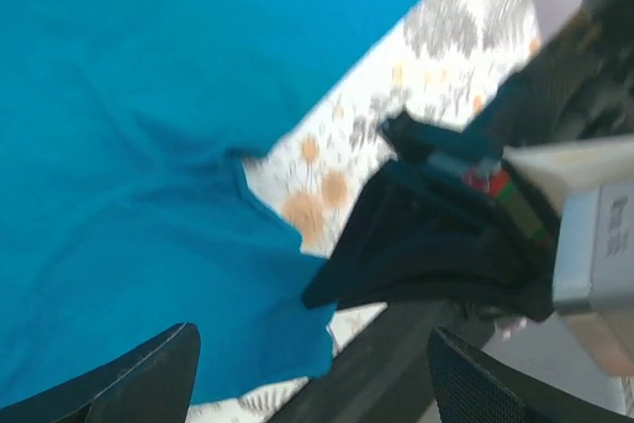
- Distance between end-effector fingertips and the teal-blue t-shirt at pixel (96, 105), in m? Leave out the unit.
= 0.202
